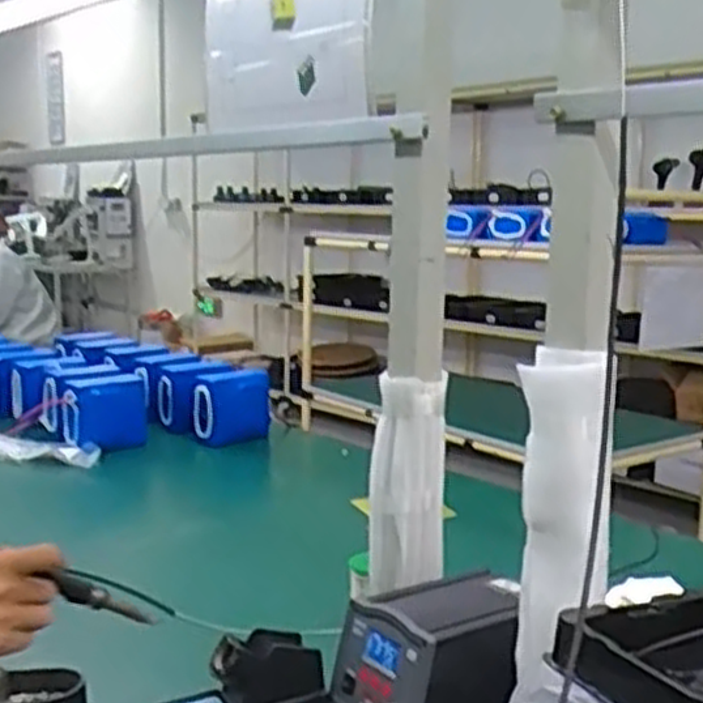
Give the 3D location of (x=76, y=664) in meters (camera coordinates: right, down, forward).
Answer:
(-0.263, 0.301, 0.923)

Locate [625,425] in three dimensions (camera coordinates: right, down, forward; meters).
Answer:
(0.774, 0.209, 2.584)

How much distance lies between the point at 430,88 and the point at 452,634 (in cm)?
51.0

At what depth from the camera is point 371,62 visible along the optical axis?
964 mm

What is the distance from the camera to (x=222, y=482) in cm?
190.1

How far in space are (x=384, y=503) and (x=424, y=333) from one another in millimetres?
173

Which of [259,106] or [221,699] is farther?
[259,106]

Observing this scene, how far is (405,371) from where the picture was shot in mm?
920

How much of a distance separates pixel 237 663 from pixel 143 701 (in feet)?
0.432

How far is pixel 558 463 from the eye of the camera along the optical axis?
2.517 feet

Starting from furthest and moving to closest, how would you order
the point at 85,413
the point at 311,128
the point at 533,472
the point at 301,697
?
the point at 85,413, the point at 311,128, the point at 301,697, the point at 533,472

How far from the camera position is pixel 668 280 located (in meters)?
2.209

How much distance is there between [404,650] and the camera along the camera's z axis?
817mm

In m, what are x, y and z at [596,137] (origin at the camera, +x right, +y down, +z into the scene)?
(0.196, -0.171, 0.730)

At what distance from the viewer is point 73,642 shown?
953 millimetres

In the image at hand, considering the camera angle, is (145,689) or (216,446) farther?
(216,446)

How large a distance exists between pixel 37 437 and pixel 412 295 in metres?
1.112

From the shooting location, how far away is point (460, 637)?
809 mm

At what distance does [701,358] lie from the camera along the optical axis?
232.6 cm

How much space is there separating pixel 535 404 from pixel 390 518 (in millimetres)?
232

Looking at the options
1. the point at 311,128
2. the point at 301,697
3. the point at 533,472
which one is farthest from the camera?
the point at 311,128

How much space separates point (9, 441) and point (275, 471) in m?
0.507

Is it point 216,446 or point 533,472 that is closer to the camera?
point 533,472
